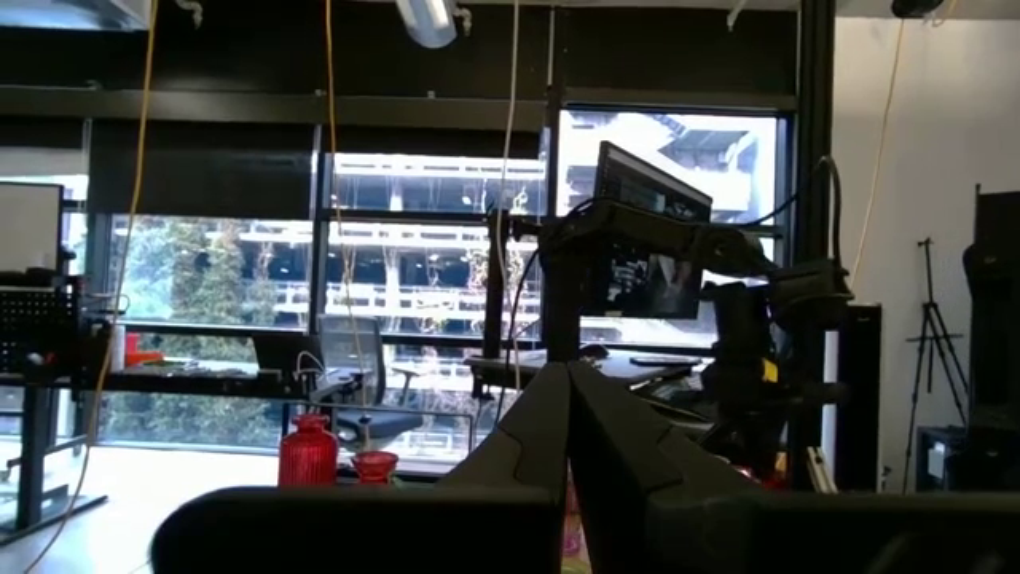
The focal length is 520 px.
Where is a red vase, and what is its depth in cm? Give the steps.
Pixel: (309, 447)
Endpoints: (281, 450), (338, 450)
Apparent size = 338 - 281 = 57 px
True size ≈ 4.4 cm
Depth = focal length × true size / apparent size = 520 × 4.4 / 57 = 40.1 cm
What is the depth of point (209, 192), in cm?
322.6
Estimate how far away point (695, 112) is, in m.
3.301
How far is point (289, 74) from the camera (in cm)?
319.0
